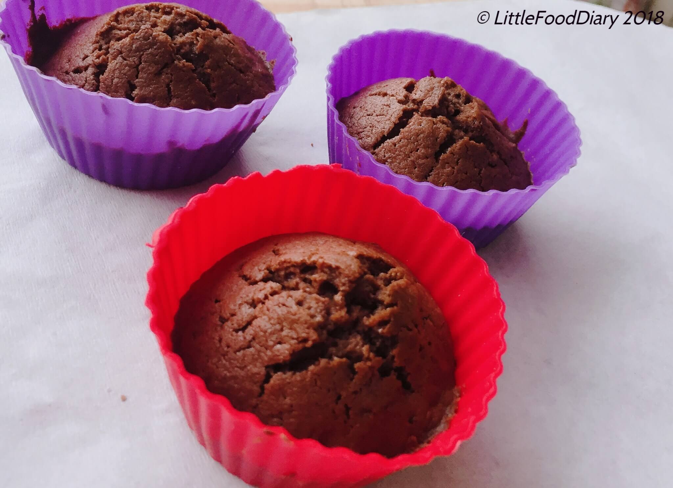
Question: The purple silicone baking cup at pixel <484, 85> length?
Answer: roughly 7 centimetres

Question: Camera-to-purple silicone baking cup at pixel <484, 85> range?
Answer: roughly 23 centimetres

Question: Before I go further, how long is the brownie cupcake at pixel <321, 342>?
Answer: roughly 5 centimetres

